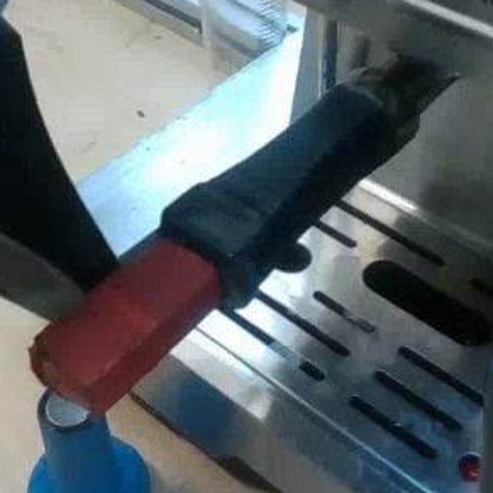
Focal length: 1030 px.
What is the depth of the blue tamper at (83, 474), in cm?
41.4
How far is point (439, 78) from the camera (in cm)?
29.7
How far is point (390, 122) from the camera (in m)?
0.29
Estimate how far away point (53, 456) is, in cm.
38.9
